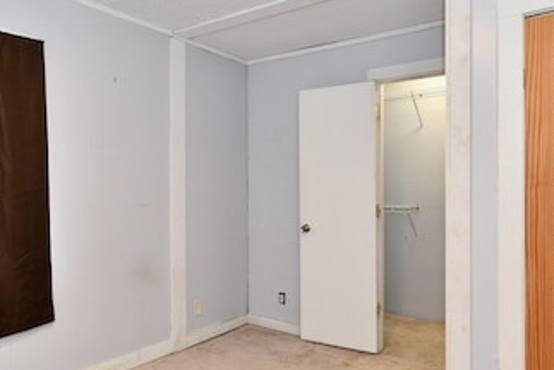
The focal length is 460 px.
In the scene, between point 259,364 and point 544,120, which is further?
point 259,364

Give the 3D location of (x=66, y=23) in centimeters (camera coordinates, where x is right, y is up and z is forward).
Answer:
(-132, 100, 271)

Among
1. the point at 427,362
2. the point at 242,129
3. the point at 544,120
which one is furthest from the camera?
the point at 242,129

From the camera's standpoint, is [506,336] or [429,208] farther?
[429,208]

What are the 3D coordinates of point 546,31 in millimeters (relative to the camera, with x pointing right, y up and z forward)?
(1166, 672, 2205)

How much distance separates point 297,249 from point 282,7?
2011 mm

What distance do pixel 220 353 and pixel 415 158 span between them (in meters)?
2.69

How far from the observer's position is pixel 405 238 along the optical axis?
4.72 meters

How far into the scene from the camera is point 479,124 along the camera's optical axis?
232 centimetres

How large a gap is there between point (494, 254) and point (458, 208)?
0.86 ft

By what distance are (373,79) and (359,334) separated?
1996mm

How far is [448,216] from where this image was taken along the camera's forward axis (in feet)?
7.76

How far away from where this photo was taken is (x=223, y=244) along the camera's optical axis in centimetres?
399

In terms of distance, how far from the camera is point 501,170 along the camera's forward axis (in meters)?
2.25

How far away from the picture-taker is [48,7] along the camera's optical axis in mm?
2614

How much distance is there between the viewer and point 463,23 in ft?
7.74

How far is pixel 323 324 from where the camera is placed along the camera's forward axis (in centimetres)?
377

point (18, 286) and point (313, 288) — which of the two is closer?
point (18, 286)

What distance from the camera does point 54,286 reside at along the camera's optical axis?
2580 mm

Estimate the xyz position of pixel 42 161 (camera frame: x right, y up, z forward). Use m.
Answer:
(-1.39, 0.13, 2.53)

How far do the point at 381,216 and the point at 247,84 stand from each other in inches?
68.5

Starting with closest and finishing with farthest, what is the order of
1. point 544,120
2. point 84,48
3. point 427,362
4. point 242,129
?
point 544,120 → point 84,48 → point 427,362 → point 242,129

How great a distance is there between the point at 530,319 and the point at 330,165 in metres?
1.91
